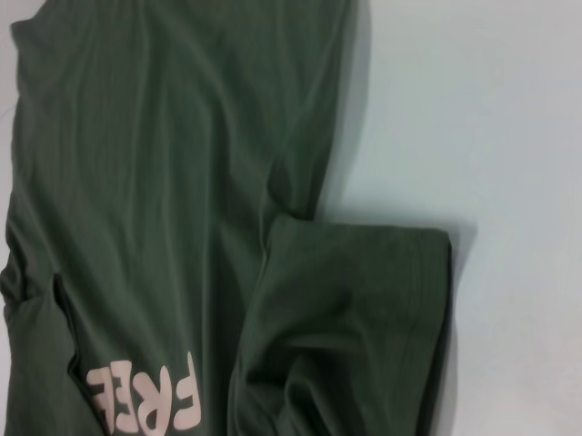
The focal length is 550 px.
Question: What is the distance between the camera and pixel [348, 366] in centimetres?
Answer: approximately 28.1 cm

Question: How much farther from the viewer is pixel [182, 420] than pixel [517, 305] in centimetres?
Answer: approximately 12.9 cm

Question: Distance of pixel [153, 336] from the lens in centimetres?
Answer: approximately 40.7 cm

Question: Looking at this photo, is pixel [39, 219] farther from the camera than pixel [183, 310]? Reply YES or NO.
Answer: YES

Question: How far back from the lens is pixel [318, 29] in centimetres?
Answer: approximately 34.7 cm

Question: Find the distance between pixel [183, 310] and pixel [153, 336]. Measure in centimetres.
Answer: approximately 4.2 cm

